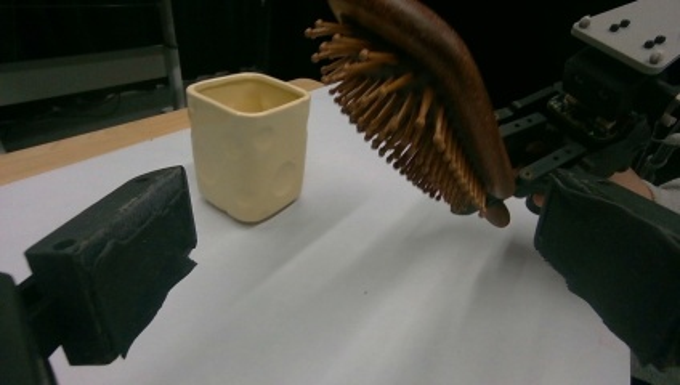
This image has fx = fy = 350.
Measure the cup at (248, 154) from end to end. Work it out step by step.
Actual size ≈ 13.9 cm
Opposite edges: (248, 72), (248, 222)
Size in the image = 222 - 72 = 150 px
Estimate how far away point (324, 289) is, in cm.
27.2
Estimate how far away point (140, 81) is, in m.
1.635
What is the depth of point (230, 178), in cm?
29.1
